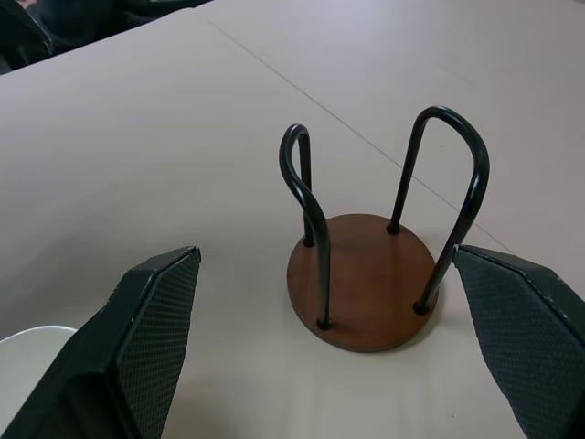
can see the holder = yes
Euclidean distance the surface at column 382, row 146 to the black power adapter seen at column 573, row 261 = no black power adapter in view
